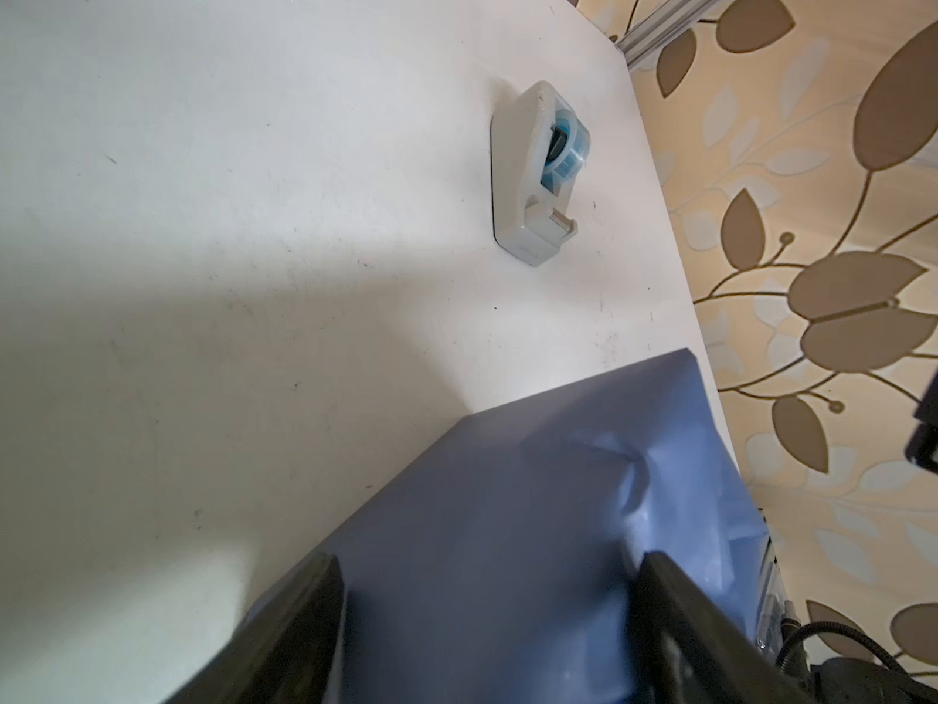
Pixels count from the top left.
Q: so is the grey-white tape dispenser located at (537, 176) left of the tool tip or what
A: No.
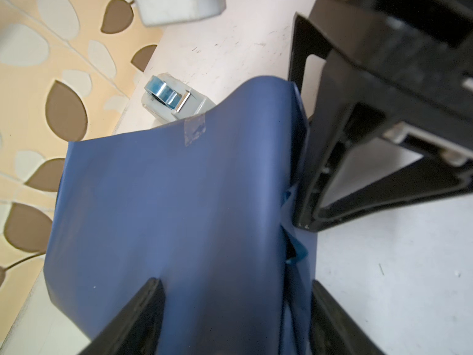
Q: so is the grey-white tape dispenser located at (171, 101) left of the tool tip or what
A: Yes.
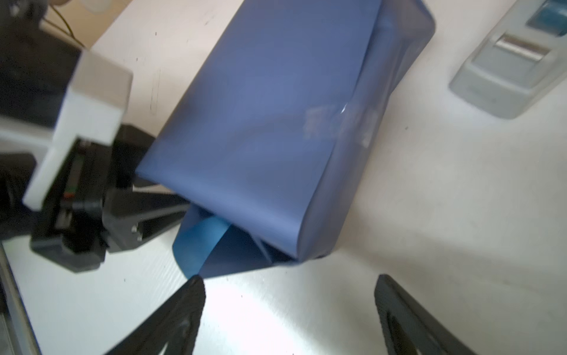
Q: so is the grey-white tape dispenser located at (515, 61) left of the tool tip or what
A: No.
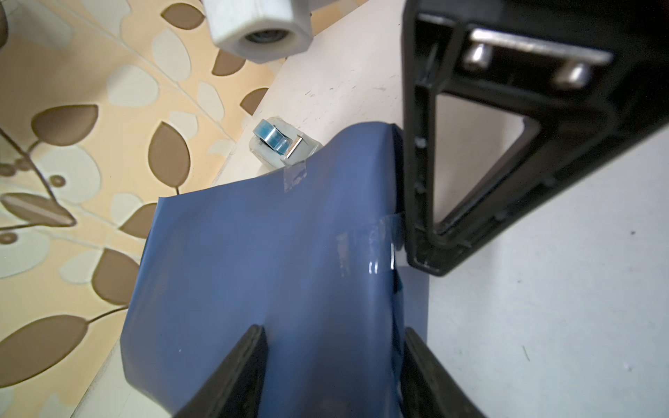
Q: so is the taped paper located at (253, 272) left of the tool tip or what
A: Yes.
